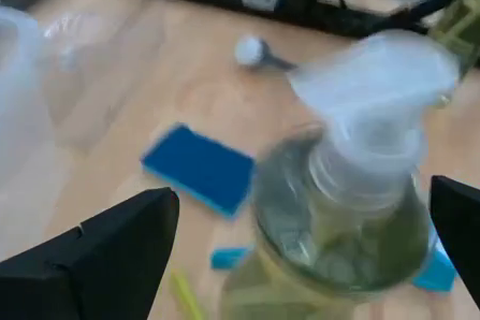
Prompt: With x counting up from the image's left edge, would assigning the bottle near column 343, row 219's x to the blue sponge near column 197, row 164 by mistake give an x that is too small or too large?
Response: too large

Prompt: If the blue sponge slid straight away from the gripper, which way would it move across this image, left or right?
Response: left

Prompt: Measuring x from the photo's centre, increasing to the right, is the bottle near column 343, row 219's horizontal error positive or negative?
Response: positive

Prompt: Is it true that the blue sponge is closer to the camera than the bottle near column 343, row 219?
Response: no

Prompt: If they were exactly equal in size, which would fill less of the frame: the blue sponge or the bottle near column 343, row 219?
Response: the blue sponge

